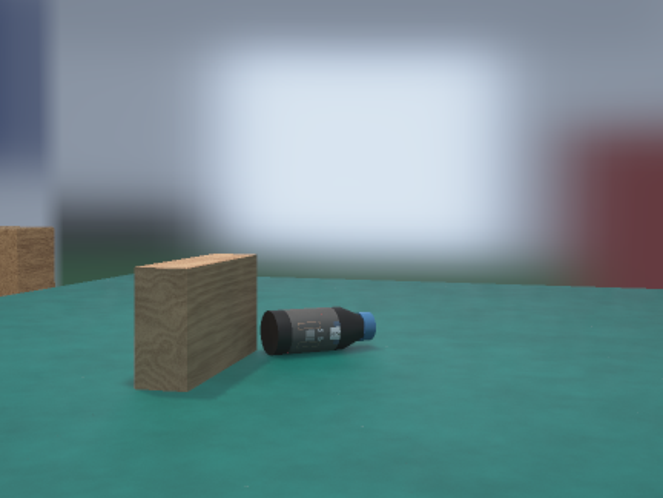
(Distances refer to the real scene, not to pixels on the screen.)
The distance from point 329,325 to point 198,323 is 7.2 inches.
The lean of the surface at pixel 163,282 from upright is 0°.
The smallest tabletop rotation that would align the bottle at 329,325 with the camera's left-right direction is 28°.
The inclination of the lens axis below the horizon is 3°.
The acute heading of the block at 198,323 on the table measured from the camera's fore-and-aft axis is 11°.
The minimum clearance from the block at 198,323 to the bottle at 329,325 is 0.2 inches.
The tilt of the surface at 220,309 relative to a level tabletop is 90°.
